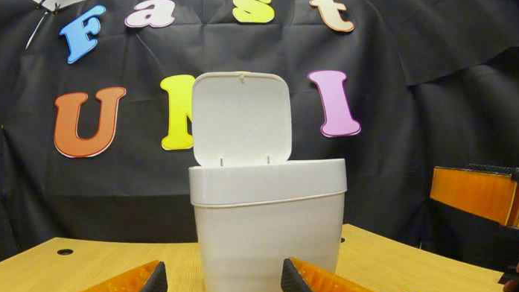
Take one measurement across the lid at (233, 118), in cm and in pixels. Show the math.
True size ≈ 18.0 cm
Opposite edges: (191, 120), (290, 116)
Size in pixels = √((290 − 191)² + (120 − 116)²) = 99 px
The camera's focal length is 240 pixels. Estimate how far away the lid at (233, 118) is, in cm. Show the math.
Distance = focal length × true size ÷ size in pixels = 240 × 18.0 ÷ 99 = 43.6 cm
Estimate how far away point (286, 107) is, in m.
0.418
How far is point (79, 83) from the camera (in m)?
0.726
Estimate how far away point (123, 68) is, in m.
0.750
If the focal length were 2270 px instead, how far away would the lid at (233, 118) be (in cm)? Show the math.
Distance = focal length × true size ÷ size in pixels = 2270 × 18.0 ÷ 99 = 412.7 cm
